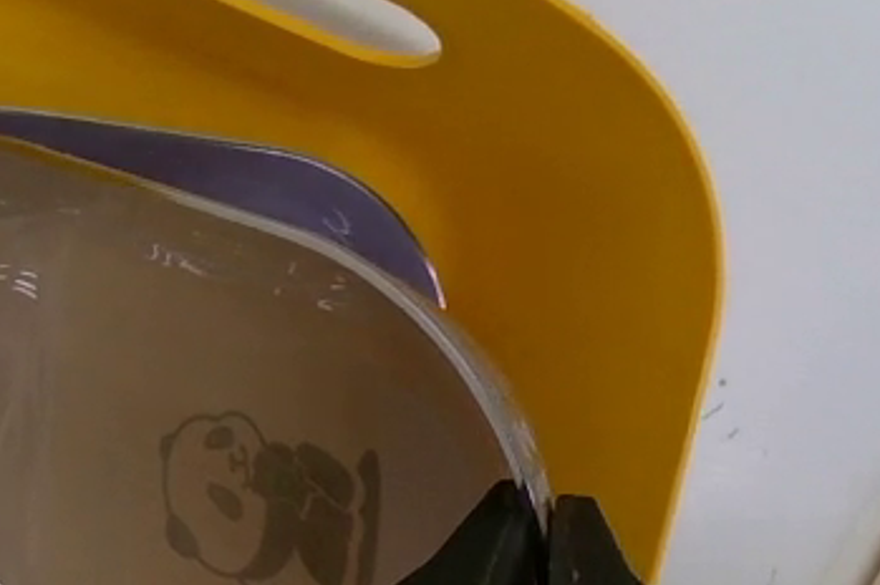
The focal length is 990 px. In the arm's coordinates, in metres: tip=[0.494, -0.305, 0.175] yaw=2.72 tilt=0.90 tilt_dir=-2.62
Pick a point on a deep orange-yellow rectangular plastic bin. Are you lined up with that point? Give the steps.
Deep orange-yellow rectangular plastic bin: pixel (533, 155)
Where the gripper would land if lowered straight down: (232, 369)
Offset right in the image ~ 0.048 m
Offset up in the image ~ 0.056 m
Image right, in the arm's axes = (cos(yaw), sin(yaw)) = (cos(2.72), sin(2.72)) = (-0.912, 0.409)
Image up, in the arm's axes = (-sin(yaw), cos(yaw)) = (-0.409, -0.912)
Move = offset right * image right + offset up * image up = 0.048 * (-0.912, 0.409) + 0.056 * (-0.409, -0.912) = (-0.067, -0.031) m
Goal = tip + move = (0.494, -0.305) + (-0.067, -0.031) = (0.427, -0.336) m
Distance to move = sqrt((-0.067)**2 + (-0.031)**2) = 0.074 m
Lined up (within 0.02 m)? 0.074 >= 0.02, so no
